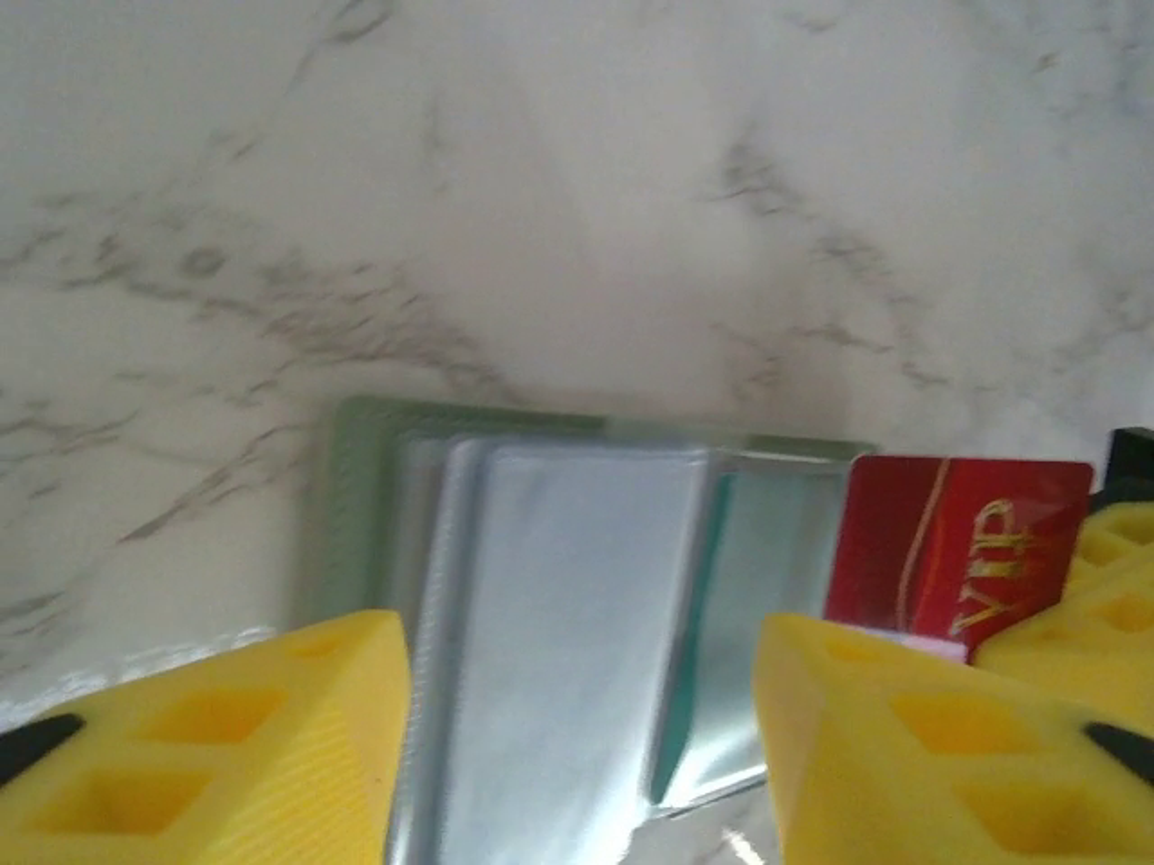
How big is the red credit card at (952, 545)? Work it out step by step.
Physical size ~ 4.8 cm
Edges: (842, 525), (1068, 567)
Size in pixels = sqrt((1068 - 842)**2 + (567 - 525)**2) = 230 px
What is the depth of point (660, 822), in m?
0.188
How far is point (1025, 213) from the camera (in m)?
0.237
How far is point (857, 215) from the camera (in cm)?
18.4
